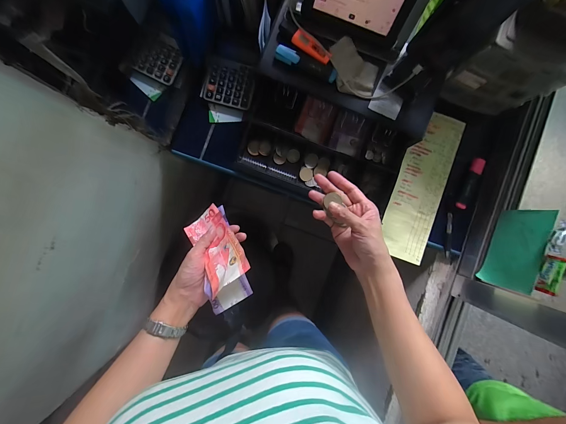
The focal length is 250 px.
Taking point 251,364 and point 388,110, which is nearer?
point 251,364

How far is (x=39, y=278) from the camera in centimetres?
33.7

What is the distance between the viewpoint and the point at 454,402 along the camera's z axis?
286 mm

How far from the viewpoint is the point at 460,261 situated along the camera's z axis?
22.85 inches

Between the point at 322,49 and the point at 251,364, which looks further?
the point at 322,49

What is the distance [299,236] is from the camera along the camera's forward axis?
1.328 meters

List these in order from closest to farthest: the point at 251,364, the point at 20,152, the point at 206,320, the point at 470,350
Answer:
the point at 251,364
the point at 20,152
the point at 206,320
the point at 470,350

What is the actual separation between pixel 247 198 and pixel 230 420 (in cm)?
113.1

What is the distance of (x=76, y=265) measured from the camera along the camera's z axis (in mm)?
399

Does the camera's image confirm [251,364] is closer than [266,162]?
Yes

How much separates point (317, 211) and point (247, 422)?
0.242m

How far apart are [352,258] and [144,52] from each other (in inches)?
22.83

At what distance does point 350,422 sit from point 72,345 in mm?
521

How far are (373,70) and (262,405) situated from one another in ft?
1.736

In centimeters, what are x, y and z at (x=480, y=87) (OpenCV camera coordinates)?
(38.8, -24.6, 50.2)

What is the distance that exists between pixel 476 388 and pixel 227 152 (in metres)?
0.893

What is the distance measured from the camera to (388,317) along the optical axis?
0.337 m

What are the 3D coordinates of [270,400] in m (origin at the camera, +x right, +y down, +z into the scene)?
(-0.010, 0.147, 0.198)

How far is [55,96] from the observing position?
27.6 cm

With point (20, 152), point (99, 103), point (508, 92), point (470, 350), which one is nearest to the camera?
point (20, 152)

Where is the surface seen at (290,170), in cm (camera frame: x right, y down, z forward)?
(1.4, -8.3, 50.5)

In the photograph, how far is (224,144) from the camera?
0.555 metres

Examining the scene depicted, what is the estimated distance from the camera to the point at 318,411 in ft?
0.627
